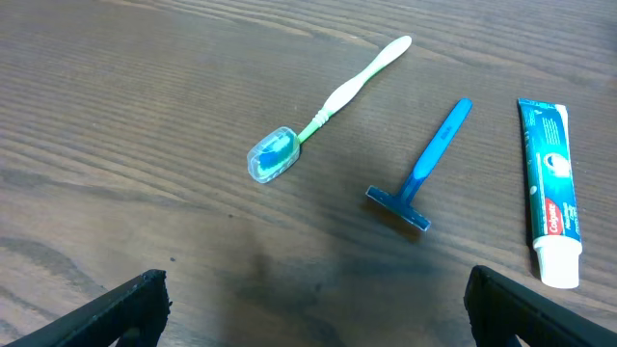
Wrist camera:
Nudging the teal Colgate toothpaste tube sideways with fingers on its left side in the camera's view: toward the gripper or away from the gripper?
Options: toward the gripper | away from the gripper
-> away from the gripper
Suppose the teal Colgate toothpaste tube stays put and the gripper edges left from the camera's view. Does the gap between them shrink?
Options: no | yes
-> no
